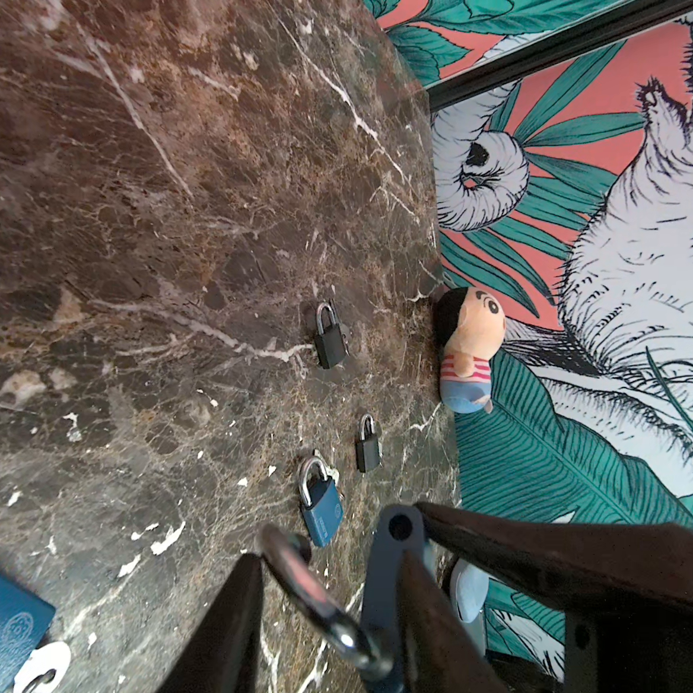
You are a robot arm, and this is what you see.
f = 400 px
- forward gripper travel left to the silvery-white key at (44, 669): 2.6 cm
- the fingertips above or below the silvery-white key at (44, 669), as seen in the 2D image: above
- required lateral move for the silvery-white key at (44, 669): left
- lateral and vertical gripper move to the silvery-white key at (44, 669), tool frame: left 10.8 cm, down 8.9 cm
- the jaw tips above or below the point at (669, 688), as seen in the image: above
